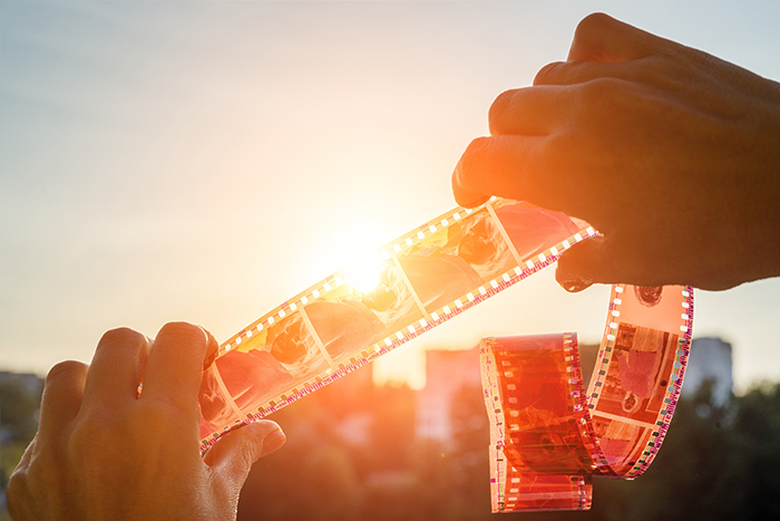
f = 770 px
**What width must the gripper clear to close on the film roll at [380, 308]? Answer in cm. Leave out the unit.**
3.2

